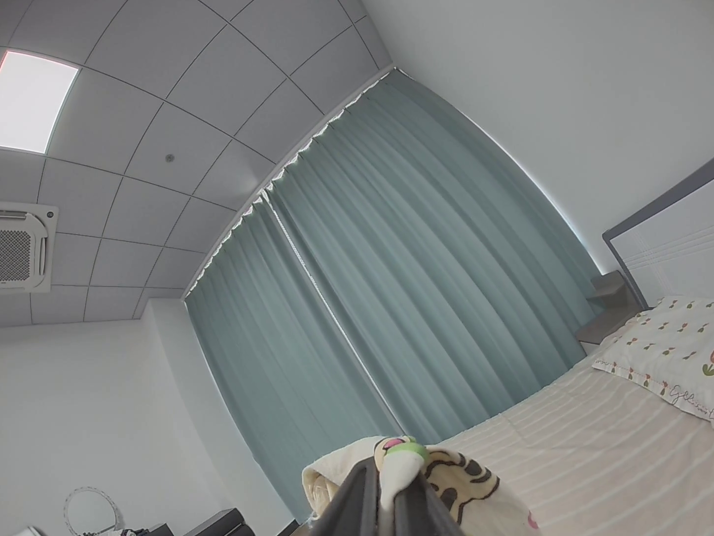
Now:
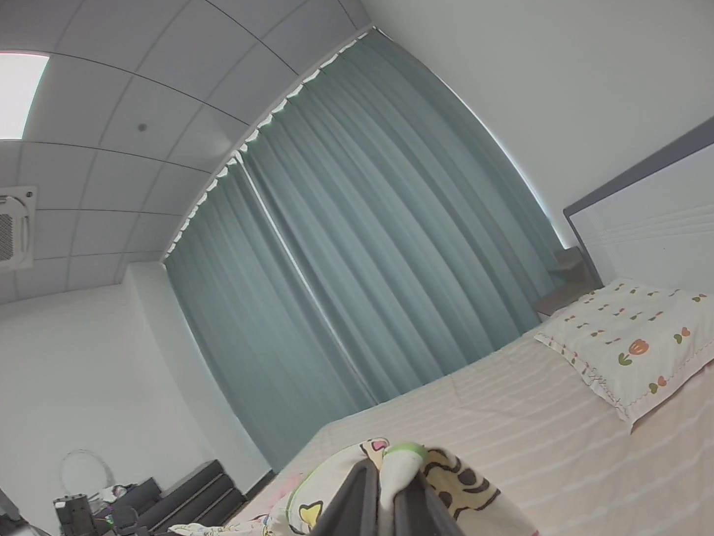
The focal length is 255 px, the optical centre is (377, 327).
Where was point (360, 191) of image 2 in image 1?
[392, 228]
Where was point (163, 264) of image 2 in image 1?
[184, 302]
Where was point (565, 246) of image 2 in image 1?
[603, 272]
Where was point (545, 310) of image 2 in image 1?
[589, 339]
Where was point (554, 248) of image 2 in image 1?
[591, 275]
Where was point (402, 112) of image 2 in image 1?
[430, 148]
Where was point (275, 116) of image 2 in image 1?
[301, 155]
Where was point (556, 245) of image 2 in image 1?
[593, 272]
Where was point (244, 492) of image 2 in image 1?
out of view
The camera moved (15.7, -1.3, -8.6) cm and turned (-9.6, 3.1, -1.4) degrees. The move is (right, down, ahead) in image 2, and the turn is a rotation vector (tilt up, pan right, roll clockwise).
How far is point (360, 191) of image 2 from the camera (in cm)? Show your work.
In image 1: (392, 228)
Lens distortion: too large to triangulate
Depth: about 162.5 cm
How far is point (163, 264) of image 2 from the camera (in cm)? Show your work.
In image 1: (184, 302)
Lens distortion: too large to triangulate
Depth: about 252.3 cm
